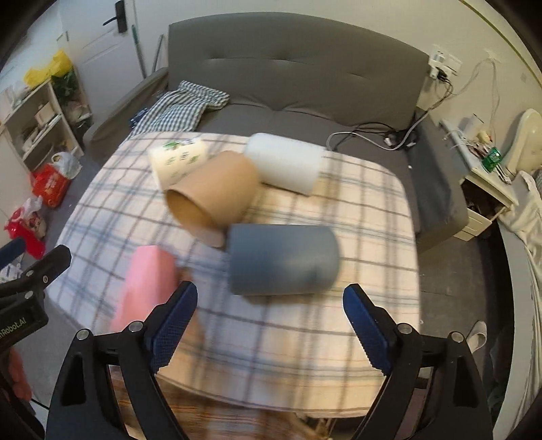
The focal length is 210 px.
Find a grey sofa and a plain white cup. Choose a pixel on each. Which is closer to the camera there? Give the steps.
Grey sofa: pixel (298, 67), depth: about 63.8 cm
Plain white cup: pixel (284, 162), depth: about 24.8 cm
Compare the depths: 24.8 < 63.8
Answer: plain white cup
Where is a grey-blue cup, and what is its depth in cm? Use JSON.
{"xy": [283, 259], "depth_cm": 17.5}
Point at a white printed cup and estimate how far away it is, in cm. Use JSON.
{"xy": [176, 160], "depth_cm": 25.2}
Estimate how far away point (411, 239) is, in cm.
26.4
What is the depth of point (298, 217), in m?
0.274
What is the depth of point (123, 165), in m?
0.318
